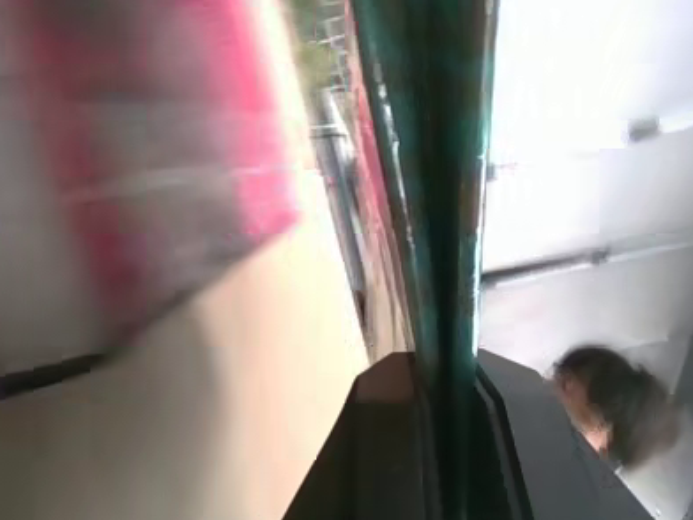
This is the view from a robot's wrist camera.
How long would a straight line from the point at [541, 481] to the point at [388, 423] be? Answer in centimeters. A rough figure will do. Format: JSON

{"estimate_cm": 2}

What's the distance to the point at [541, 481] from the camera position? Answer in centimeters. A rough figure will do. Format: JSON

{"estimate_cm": 6}

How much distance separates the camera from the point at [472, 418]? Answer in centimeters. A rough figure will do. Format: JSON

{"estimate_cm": 8}

